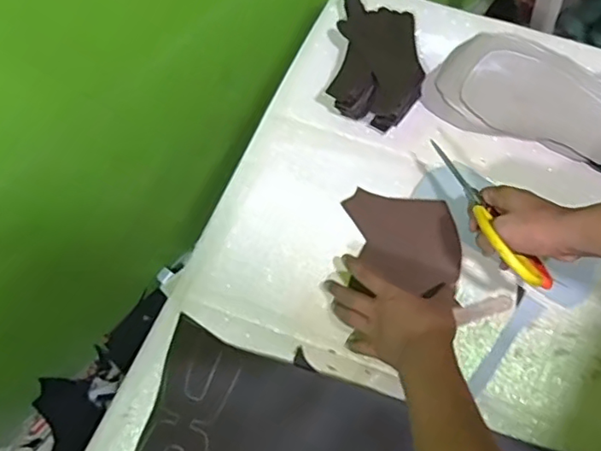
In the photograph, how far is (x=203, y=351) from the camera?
71.2 centimetres

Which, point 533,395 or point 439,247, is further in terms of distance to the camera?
point 439,247

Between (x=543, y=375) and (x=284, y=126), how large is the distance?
0.45 meters

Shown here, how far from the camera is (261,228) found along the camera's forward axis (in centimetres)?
75.3

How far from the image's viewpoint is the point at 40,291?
1301 mm

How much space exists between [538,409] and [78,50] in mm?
884

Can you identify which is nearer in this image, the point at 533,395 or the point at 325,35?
the point at 533,395

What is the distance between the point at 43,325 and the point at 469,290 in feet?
3.26

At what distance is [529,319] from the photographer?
641 mm

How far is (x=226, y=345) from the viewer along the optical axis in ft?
2.33

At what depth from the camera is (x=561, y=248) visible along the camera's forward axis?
0.51 meters

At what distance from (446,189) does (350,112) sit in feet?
0.53

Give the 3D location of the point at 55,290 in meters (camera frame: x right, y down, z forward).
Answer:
(-0.493, 0.135, 1.326)

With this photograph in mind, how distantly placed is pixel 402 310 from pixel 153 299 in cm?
95.9

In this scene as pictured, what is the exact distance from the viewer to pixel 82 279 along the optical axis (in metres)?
1.35

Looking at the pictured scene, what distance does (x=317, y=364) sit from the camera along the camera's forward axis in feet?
2.23

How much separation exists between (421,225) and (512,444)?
27.1 centimetres

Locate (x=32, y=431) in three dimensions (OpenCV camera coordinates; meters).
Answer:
(-0.578, 0.459, 1.440)

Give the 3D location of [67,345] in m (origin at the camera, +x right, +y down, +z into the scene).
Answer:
(-0.494, 0.263, 1.400)

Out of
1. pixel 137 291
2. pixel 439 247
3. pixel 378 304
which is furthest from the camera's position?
pixel 137 291

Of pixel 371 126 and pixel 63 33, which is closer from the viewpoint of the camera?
pixel 371 126

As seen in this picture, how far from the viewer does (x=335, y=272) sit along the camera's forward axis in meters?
0.71

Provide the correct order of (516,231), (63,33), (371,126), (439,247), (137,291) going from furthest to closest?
(137,291)
(63,33)
(371,126)
(439,247)
(516,231)
